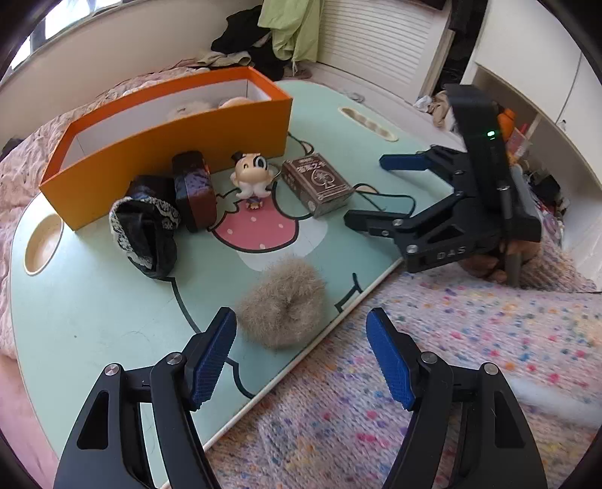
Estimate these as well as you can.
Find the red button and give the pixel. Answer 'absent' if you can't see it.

absent

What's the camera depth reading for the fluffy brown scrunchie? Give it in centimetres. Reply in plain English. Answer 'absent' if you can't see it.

About 12.9 cm.

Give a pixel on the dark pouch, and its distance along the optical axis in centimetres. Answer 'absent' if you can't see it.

(193,189), 13.7 cm

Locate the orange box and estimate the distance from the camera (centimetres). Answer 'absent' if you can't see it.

(169,139), 14.0 cm

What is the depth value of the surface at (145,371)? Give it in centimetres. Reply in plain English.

6.4 cm, roughly.

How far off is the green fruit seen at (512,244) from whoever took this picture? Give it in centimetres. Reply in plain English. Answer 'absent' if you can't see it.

absent

